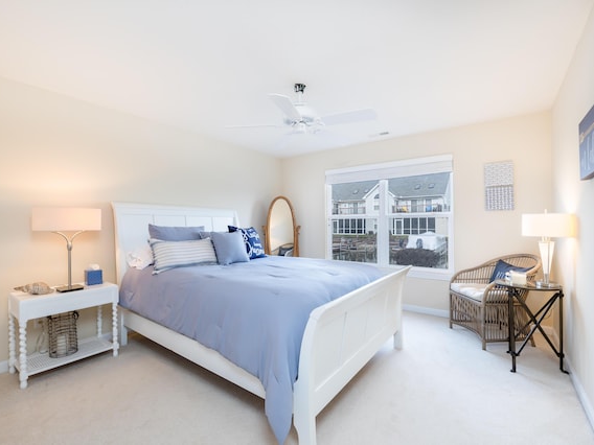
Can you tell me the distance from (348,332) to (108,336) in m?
2.68

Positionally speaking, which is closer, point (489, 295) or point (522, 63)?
point (522, 63)

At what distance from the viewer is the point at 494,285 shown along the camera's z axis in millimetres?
2937

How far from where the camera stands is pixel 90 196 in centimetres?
309

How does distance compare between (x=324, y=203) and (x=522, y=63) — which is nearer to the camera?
(x=522, y=63)

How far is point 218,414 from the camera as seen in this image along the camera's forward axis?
1.97 meters

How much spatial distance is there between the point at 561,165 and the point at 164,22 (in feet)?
11.9

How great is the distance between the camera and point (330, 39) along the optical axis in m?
2.07

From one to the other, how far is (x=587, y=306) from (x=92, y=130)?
451 cm

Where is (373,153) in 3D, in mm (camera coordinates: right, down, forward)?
(1182, -1074, 4632)

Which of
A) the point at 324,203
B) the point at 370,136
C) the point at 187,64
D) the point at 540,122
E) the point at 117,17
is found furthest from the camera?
the point at 324,203

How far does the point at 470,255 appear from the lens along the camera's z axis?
3886 millimetres

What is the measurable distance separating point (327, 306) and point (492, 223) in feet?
10.2

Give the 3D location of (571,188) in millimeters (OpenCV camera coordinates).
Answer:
(2280, -283, 2525)

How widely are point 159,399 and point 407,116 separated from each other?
3.69 meters

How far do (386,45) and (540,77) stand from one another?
1.57 m

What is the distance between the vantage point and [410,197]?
4.44m

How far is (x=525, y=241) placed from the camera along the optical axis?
357 cm

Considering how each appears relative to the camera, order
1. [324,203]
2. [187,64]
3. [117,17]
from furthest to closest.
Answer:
[324,203] → [187,64] → [117,17]

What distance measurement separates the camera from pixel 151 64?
2.37 m

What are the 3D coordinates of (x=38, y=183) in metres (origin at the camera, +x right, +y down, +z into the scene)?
(-2.42, -0.37, 2.74)

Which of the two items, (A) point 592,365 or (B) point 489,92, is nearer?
(A) point 592,365

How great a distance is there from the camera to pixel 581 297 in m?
2.18
